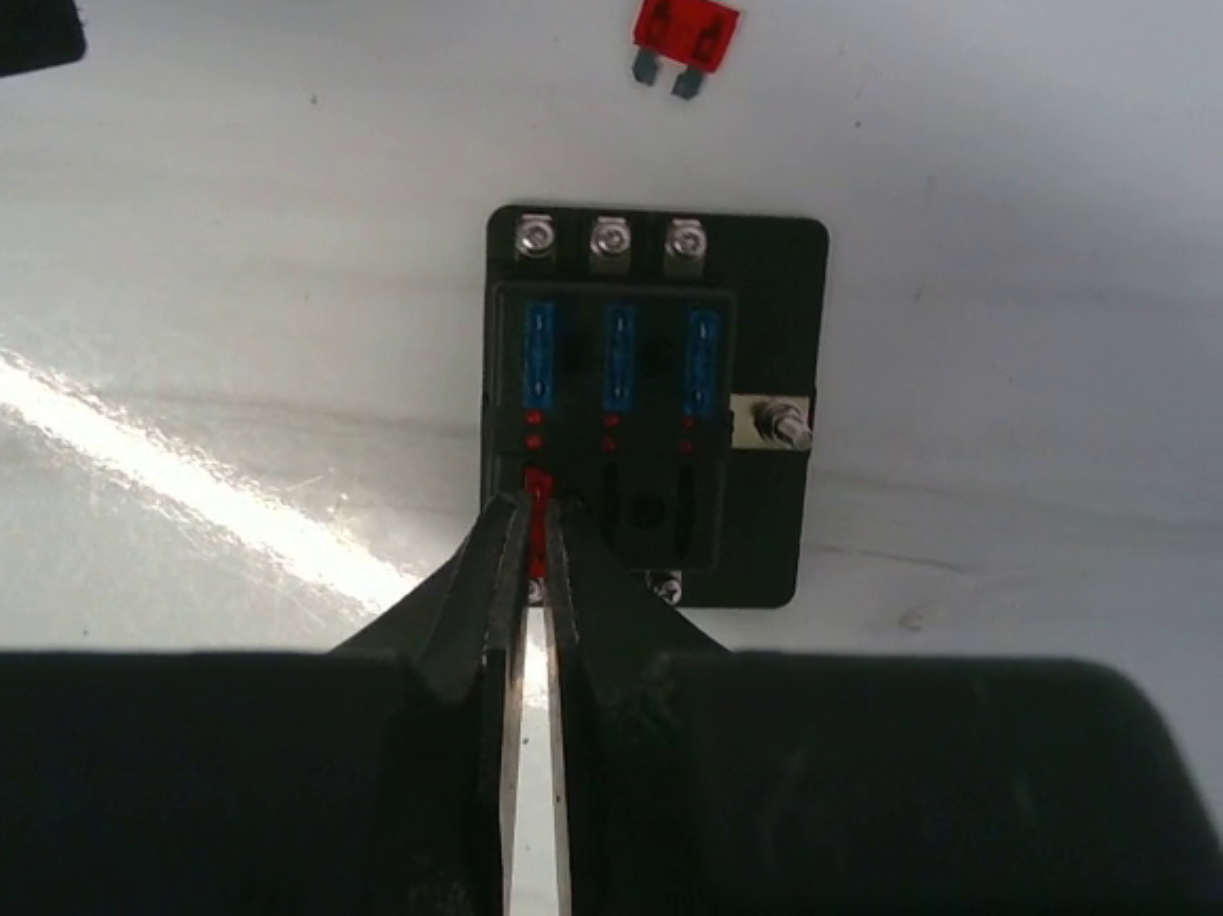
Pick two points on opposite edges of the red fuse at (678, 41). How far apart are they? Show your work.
Actual size ≈ 1.9 cm
Opposite edges: (636, 25), (722, 59)
Apparent size = √((722 - 636)² + (59 - 25)²) = 92 px
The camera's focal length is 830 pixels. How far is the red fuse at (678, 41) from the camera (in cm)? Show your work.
Distance = focal length × actual size / apparent size = 830 × 1.9 / 92 = 17.1 cm
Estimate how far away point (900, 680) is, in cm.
3.3
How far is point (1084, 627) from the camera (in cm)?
19.7
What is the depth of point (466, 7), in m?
0.164
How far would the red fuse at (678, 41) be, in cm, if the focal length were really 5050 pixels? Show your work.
Distance = focal length × actual size / apparent size = 5050 × 1.9 / 92 = 104.3 cm
